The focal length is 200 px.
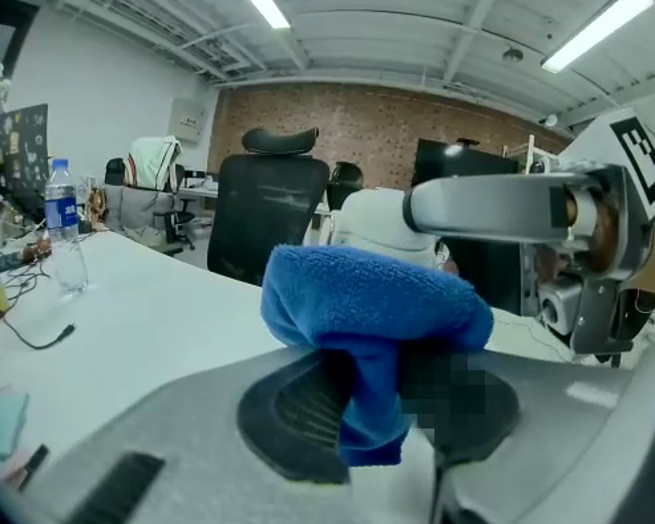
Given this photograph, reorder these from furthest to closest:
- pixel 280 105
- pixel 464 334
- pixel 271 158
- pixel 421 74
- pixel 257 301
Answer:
pixel 280 105, pixel 421 74, pixel 271 158, pixel 257 301, pixel 464 334

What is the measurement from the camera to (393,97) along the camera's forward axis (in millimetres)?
2067

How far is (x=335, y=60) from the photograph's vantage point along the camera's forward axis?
6.761 ft

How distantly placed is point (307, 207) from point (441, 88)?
277.5cm

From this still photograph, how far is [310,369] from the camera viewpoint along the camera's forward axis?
0.280 feet

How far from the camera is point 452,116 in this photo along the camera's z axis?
1923 mm

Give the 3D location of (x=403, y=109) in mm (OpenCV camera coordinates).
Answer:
(935, -2032, 2088)

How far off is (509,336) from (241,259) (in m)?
2.287

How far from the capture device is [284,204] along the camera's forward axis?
75.8 centimetres

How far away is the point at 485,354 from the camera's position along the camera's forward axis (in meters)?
0.071

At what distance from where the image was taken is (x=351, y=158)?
2476mm

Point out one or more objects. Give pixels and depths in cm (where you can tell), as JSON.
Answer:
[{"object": "cloth", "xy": [375, 301], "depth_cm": 7.5}, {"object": "water bottle", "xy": [59, 215]}]

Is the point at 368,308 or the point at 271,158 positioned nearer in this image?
the point at 368,308

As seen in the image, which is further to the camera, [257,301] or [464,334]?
[257,301]

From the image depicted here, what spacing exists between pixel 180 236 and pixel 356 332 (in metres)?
3.090

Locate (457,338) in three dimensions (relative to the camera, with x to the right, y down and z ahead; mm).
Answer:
(55, 35, 74)

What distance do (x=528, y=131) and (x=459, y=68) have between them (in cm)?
137.9

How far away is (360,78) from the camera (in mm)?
2010
